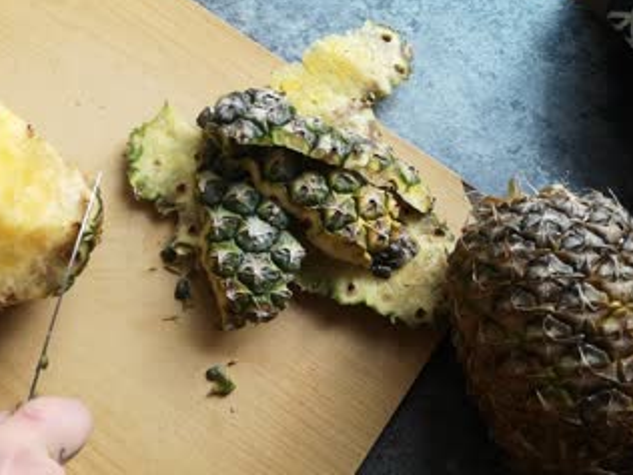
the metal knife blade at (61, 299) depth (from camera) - 81.4 centimetres
